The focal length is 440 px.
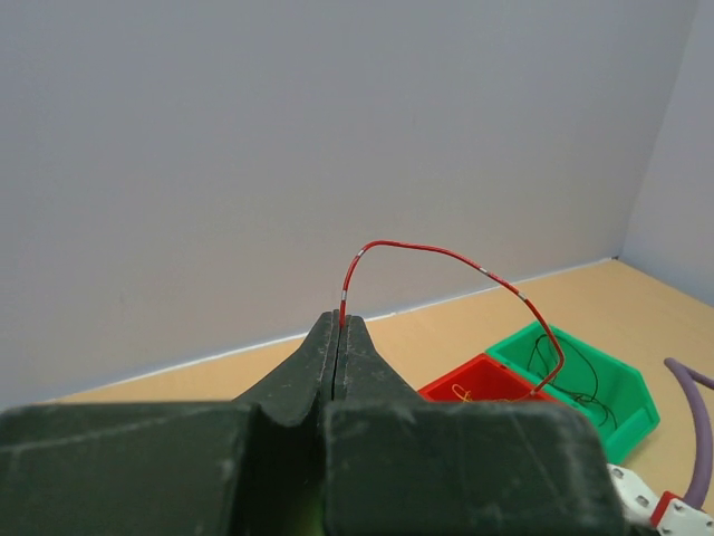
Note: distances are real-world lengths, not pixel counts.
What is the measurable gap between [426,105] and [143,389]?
57.1 cm

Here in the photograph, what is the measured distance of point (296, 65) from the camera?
20.82 inches

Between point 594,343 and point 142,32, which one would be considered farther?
point 594,343

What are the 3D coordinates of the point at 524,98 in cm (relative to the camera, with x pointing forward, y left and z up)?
(67.8, -25.8, 27.4)

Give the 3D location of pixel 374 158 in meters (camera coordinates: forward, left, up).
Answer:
(0.628, -0.020, 0.167)

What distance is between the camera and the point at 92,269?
0.55 meters

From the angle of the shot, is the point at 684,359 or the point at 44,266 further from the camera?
the point at 684,359

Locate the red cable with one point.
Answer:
(430,248)

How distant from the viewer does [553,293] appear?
2.712 feet

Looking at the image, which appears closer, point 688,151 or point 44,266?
point 44,266

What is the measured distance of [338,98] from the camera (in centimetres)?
56.8

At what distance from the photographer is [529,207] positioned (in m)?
0.79

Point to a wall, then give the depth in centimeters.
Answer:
[335,134], 58.9 centimeters

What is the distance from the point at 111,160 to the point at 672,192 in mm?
951

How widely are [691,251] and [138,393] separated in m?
0.99

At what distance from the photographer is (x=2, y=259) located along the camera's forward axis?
1.662 feet

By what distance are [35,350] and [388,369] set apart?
0.65 meters

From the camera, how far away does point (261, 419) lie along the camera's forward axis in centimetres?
4.0

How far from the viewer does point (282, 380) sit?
8.8 cm
